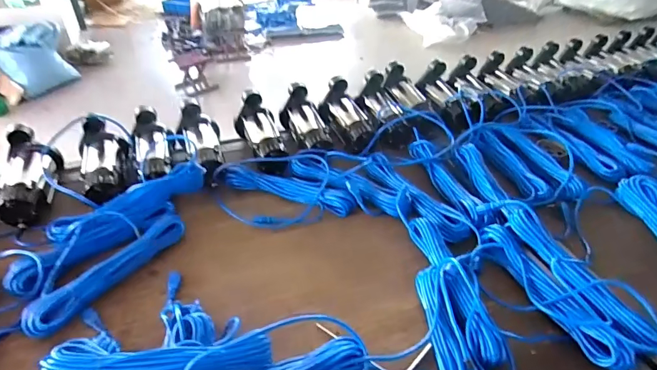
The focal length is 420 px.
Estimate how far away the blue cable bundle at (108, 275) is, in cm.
87.3
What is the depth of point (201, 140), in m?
1.092
